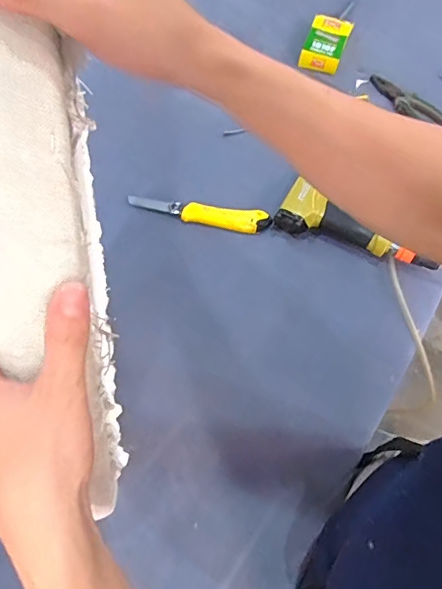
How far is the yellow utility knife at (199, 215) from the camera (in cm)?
72.7
